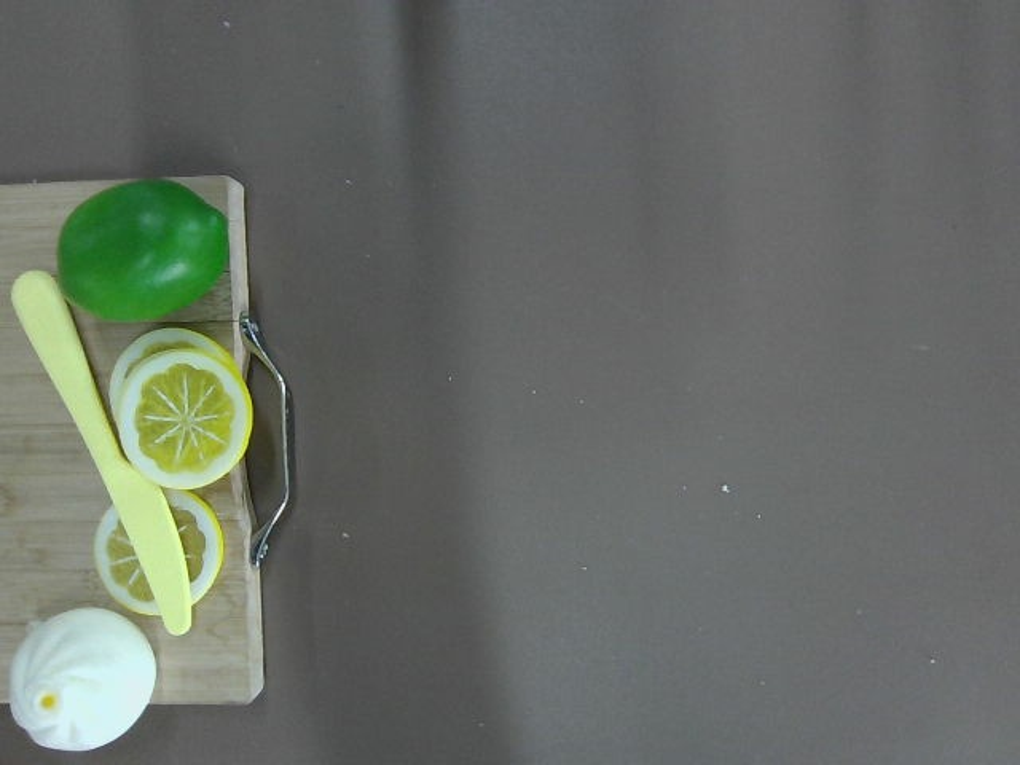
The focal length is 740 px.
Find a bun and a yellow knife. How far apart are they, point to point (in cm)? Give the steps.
Bun: at (80, 682), depth ~ 30.2 cm
Yellow knife: at (98, 445), depth ~ 32.3 cm
Difference across the image ~ 9.6 cm
Depth difference = 32.3 - 30.2 = 2.1 cm
Total distance = sqrt(difference across the image**2 + depth difference**2) = sqrt(9.6**2 + 2.1**2) = 9.8 cm
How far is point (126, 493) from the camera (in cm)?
32.2
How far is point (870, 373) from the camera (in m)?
0.333
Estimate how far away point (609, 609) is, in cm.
34.1
